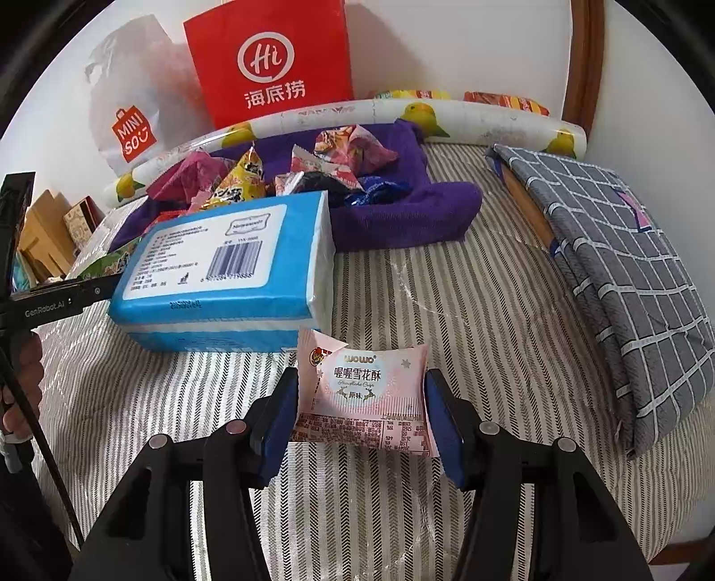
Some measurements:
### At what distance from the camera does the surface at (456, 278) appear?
approximately 0.19 m

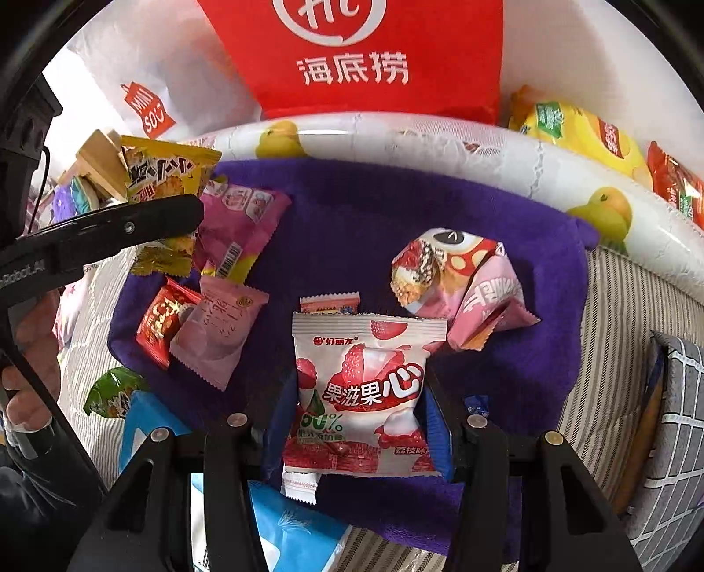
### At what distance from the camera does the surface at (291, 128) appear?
approximately 0.17 m

